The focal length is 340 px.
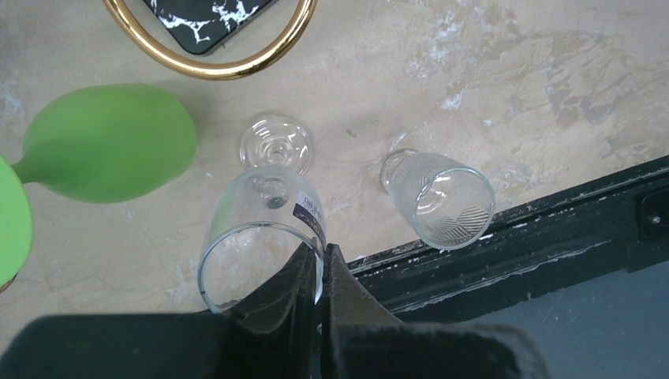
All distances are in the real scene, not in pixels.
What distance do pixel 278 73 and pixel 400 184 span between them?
15.4 cm

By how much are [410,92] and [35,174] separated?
0.298m

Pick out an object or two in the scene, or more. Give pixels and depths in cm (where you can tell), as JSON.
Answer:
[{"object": "green glass", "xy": [111, 142]}, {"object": "ribbed tumbler", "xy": [442, 198], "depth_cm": 33.6}, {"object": "clear wine glass", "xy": [260, 213]}]

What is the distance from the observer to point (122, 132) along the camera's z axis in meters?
0.197

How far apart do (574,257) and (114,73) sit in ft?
1.825

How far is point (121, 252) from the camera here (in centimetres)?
34.6

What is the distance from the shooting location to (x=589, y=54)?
1.177ft

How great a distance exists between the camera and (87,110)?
18.9 centimetres

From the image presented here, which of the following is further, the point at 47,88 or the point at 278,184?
the point at 47,88

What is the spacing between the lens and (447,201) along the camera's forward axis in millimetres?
325

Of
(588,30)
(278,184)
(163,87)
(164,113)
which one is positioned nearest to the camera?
(278,184)

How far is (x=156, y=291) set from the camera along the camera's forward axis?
36.5 centimetres

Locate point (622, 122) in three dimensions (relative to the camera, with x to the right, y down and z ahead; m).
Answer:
(0.328, -0.081, 0.389)

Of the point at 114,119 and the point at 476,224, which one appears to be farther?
the point at 476,224

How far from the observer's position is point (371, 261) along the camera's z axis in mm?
396

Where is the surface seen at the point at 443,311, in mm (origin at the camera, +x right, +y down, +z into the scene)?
(132, 151, 428)

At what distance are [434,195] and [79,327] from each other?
0.332 m

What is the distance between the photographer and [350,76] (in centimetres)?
32.9
